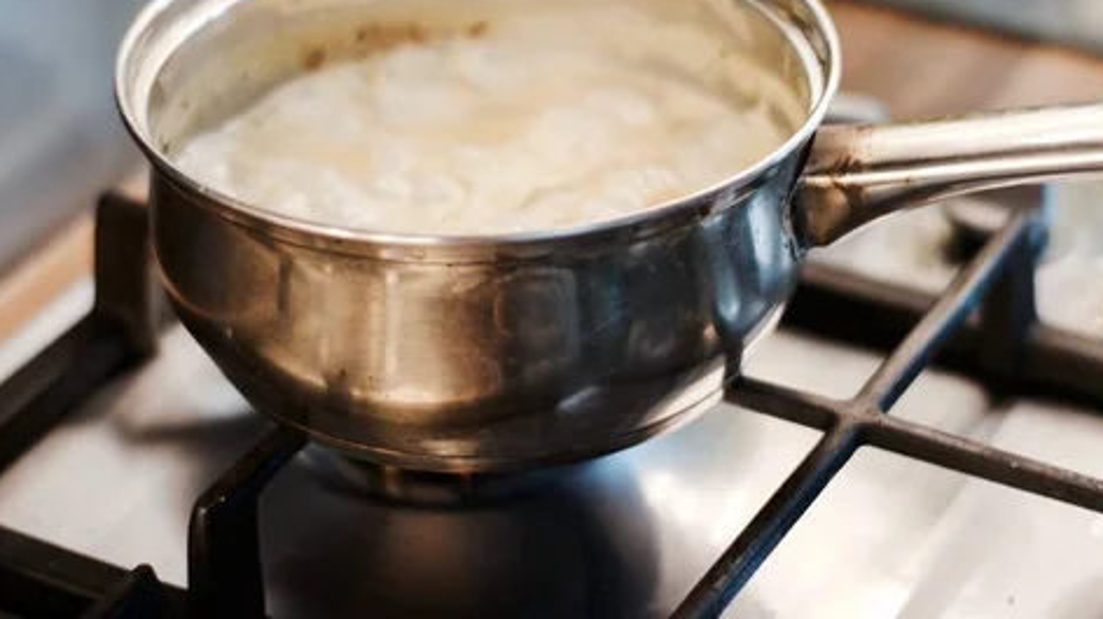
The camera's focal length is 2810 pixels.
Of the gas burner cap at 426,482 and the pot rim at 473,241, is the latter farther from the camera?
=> No.
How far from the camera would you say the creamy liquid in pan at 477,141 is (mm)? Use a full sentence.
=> In camera coordinates, the creamy liquid in pan at 477,141 has a depth of 728 mm.
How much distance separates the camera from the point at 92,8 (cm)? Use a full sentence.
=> The point at 92,8 appears at a camera distance of 84.3 cm.
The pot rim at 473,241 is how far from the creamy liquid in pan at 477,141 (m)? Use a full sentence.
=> The pot rim at 473,241 lies at a distance from the creamy liquid in pan at 477,141 of about 0.141 m.
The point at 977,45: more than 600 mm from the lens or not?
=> Yes.
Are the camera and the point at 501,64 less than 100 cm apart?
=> Yes.
